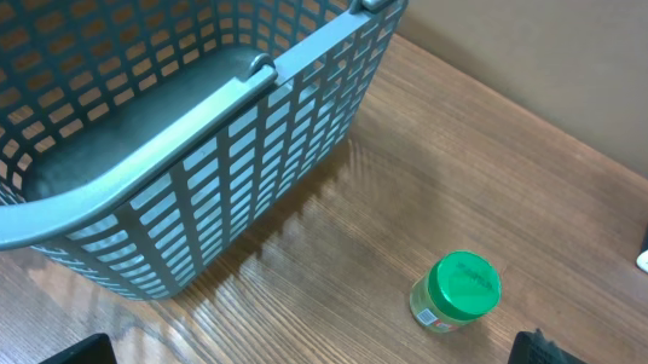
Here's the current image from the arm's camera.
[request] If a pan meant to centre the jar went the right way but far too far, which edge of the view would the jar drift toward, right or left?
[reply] left
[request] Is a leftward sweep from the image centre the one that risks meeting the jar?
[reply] no
